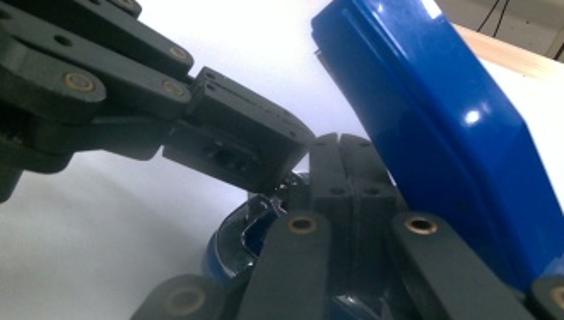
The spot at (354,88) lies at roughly 72 millimeters from the camera.
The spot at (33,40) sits 70 millimeters from the camera.
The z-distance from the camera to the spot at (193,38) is 250 millimeters.
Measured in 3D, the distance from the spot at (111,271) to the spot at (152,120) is 71 millimeters.
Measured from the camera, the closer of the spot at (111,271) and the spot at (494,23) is the spot at (111,271).
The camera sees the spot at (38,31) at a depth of 73 millimeters.
